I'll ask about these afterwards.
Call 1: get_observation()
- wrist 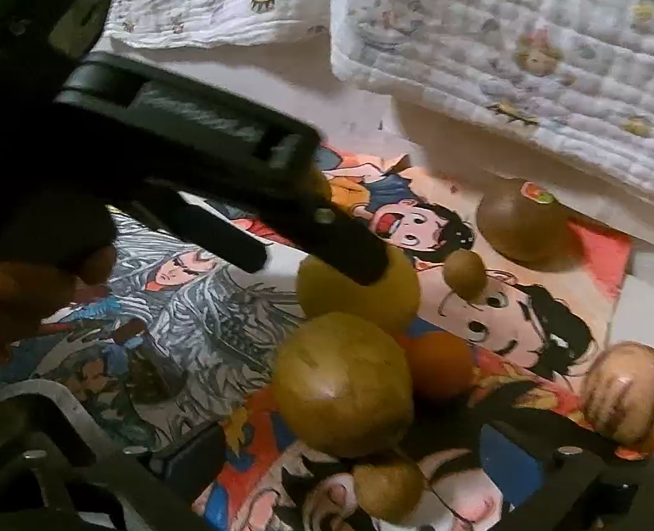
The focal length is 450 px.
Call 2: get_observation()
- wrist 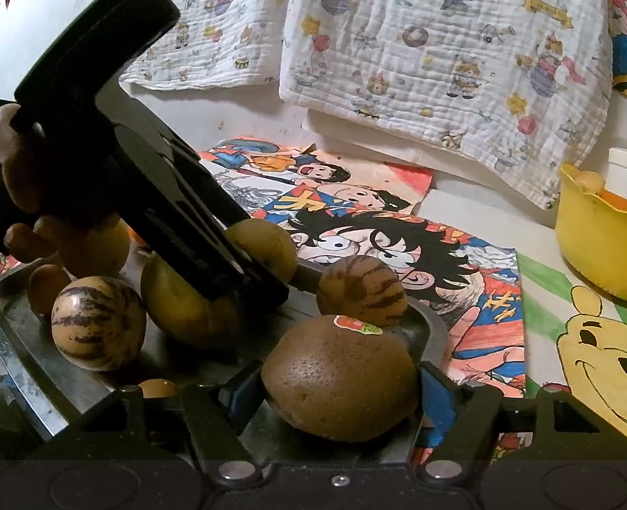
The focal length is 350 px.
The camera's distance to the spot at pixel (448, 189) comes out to 486 mm.
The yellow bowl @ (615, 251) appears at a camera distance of 246 mm.
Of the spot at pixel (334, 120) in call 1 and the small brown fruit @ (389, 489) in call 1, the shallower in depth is the small brown fruit @ (389, 489) in call 1.
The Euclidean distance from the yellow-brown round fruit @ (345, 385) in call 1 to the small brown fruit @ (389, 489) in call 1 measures 43 mm.
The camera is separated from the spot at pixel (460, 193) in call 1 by 359 mm.
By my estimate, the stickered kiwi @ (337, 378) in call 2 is 106 mm from the camera.
